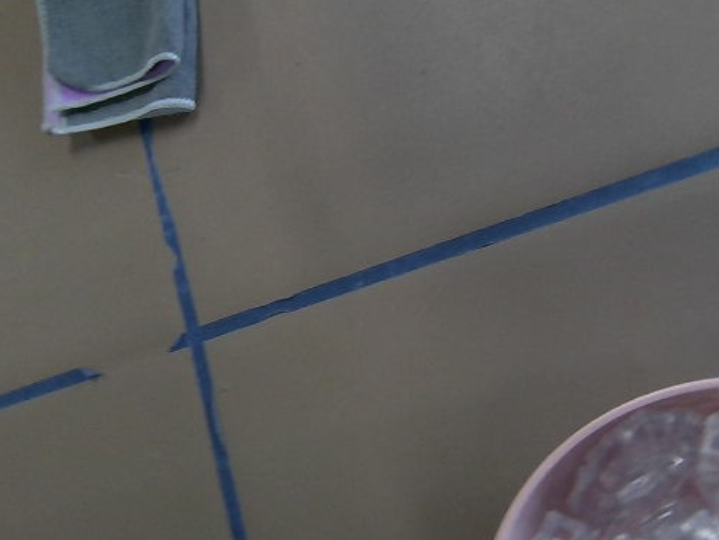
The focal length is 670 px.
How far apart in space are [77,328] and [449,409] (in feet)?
0.76

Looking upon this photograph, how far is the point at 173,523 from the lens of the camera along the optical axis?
387 mm

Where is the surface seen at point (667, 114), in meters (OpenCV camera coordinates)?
(0.158, -0.080, 0.340)

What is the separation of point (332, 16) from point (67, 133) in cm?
18.4

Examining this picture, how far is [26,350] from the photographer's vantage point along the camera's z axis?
428mm

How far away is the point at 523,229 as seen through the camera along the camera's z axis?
1.158ft

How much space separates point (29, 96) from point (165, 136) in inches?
4.05

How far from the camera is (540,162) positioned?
35.5cm

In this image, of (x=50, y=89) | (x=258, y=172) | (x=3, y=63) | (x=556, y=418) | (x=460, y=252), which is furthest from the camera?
(x=3, y=63)

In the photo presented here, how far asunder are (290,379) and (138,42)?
0.739ft

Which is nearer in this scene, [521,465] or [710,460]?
[710,460]

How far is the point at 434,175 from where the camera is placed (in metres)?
0.37

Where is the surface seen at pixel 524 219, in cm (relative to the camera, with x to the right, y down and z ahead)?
(8.7, -2.7, 35.3)

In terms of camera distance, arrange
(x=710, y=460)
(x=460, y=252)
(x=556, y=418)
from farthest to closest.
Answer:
1. (x=460, y=252)
2. (x=556, y=418)
3. (x=710, y=460)

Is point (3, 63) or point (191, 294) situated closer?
point (191, 294)

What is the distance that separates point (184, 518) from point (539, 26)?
33.9cm

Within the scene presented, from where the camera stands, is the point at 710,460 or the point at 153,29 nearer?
the point at 710,460

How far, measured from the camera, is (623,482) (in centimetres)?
27.3

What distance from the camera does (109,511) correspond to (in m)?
0.40

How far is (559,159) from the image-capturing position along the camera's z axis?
0.35m

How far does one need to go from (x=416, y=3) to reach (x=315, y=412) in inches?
9.34

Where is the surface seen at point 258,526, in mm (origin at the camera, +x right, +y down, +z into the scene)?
(-56, 143, 373)

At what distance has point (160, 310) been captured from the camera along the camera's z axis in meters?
0.41
